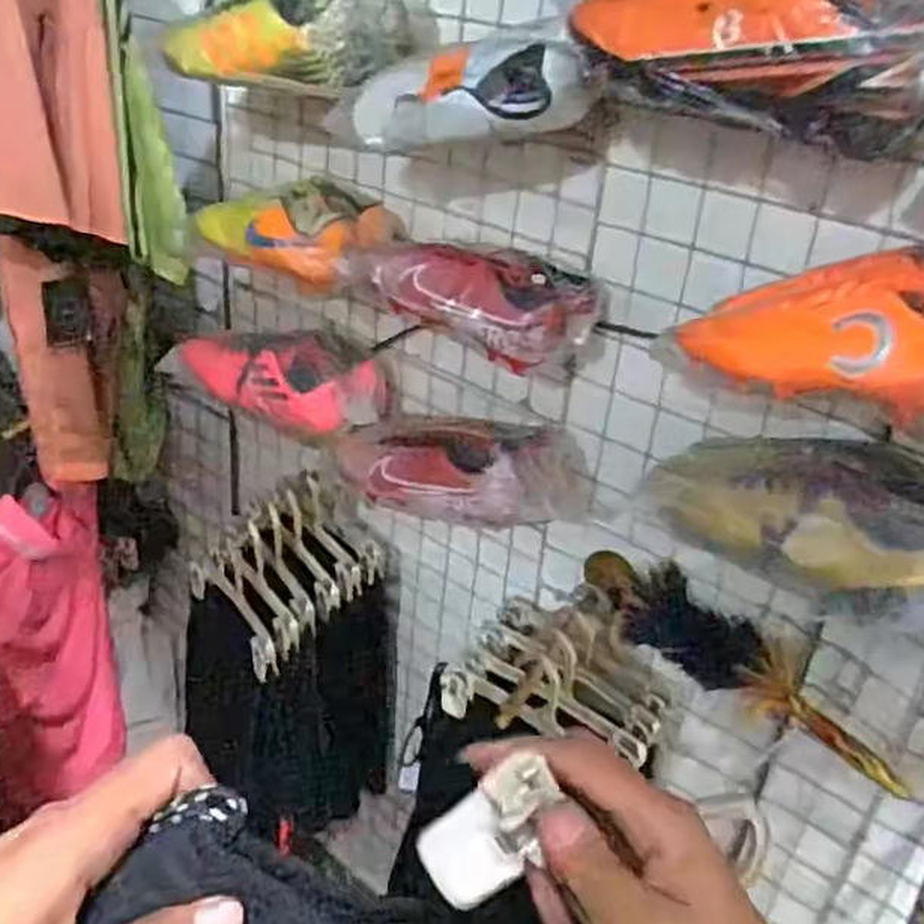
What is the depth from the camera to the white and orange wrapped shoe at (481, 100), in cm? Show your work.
Edge pixels: (327, 118), (601, 92)
Real span parallel to the image plane ≈ 25.3 cm
Apparent span = sqrt((601 - 327)^2 + (118 - 92)^2) = 275 px
Focal length ≈ 860 px
Depth = focal length * real span / apparent span = 860 * 25.3 / 275 = 79.1 cm
